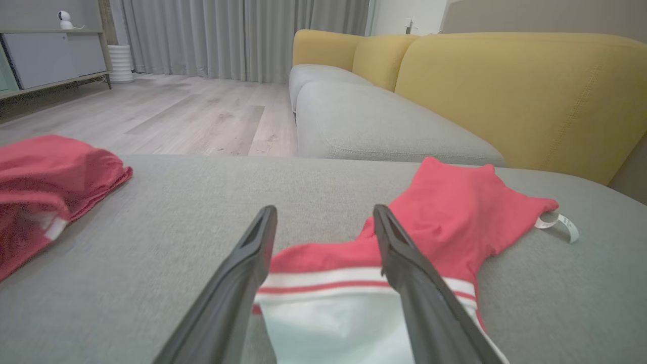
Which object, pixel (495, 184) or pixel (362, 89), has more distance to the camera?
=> pixel (362, 89)
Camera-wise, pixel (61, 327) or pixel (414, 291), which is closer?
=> pixel (414, 291)
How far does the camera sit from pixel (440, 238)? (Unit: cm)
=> roughly 18.2 centimeters
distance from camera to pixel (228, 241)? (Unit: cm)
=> roughly 22.7 centimeters
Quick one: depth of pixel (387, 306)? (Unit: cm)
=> roughly 16.4 centimeters
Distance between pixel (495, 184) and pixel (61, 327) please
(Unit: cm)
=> roughly 48.6 centimeters
